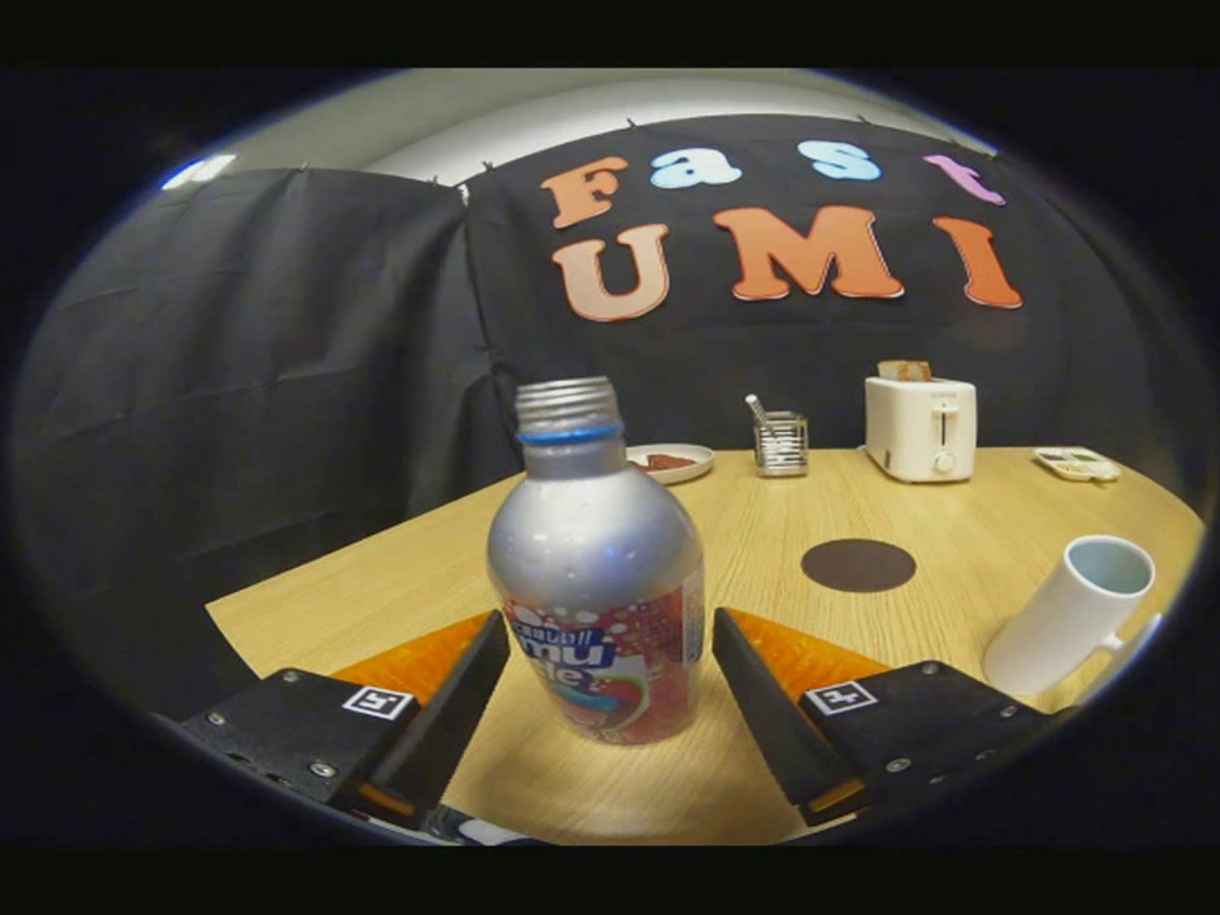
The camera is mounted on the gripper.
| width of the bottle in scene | 2.7 inches |
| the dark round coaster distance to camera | 11.1 inches |
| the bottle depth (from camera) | 4.7 inches |
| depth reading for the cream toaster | 15.1 inches |
